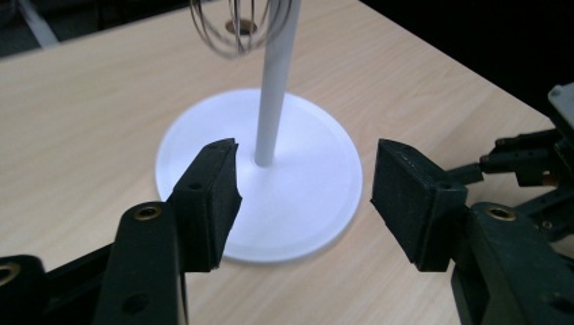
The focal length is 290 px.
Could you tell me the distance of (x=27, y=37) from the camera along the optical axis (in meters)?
1.273

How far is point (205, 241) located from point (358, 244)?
0.224 metres

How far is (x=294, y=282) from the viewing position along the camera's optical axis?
0.814 feet

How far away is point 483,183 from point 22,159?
0.487 m

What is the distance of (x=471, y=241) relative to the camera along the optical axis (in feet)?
0.228

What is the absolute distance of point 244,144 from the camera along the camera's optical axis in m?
0.311

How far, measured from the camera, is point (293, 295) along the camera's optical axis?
0.242 meters

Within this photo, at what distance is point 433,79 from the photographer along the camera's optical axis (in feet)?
1.463

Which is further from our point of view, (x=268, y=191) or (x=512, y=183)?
(x=512, y=183)

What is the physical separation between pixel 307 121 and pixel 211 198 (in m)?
0.276

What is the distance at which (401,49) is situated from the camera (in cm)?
48.1

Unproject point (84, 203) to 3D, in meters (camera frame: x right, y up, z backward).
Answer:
(-0.182, -0.037, -0.262)

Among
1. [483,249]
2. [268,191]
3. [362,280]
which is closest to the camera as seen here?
[483,249]

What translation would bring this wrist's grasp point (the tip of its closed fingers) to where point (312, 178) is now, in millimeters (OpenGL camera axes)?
(16, -14, -188)

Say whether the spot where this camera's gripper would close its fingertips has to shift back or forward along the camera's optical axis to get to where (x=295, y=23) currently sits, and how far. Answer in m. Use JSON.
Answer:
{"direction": "forward", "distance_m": 0.073}

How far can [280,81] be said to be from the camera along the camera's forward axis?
0.217 m

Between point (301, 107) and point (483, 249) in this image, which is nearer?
point (483, 249)

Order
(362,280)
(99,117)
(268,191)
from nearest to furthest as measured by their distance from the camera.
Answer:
1. (362,280)
2. (268,191)
3. (99,117)

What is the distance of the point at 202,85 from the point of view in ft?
1.206

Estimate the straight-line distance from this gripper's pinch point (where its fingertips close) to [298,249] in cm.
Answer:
15.9

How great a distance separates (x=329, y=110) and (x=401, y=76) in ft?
0.486

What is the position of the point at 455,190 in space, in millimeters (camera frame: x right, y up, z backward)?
(43, -7, -74)

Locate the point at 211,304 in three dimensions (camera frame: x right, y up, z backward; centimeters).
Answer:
(-5.9, -11.1, -23.0)

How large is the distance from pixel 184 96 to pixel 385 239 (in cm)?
27.5

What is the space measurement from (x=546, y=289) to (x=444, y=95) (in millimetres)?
436

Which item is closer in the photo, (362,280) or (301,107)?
(362,280)

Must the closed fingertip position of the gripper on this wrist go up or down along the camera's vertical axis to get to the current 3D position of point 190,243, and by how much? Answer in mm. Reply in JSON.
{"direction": "down", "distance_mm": 19}
